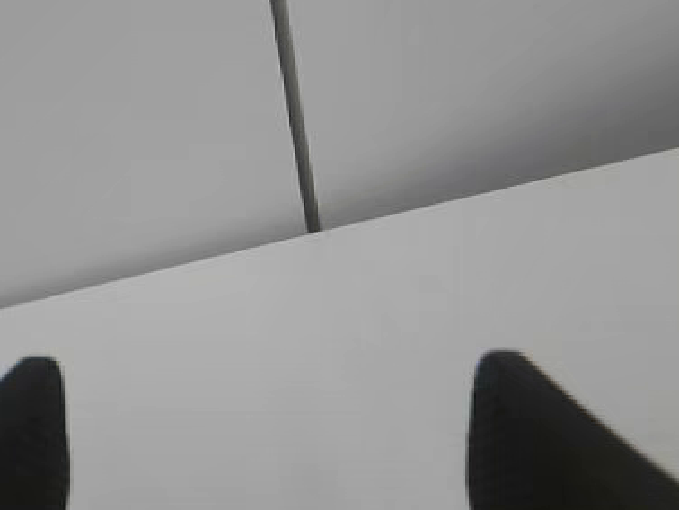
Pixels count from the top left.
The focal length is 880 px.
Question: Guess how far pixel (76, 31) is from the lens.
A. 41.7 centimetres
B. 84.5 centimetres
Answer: A

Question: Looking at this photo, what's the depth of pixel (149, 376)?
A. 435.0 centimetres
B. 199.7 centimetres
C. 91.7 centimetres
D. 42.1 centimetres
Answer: D

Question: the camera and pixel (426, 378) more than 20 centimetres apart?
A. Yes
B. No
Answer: A

